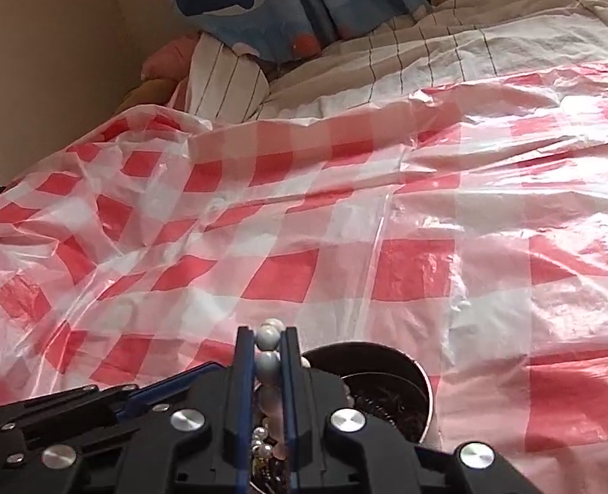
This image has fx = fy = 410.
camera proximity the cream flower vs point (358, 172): Not visible
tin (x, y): (400, 362)
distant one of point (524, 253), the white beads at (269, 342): Point (524, 253)
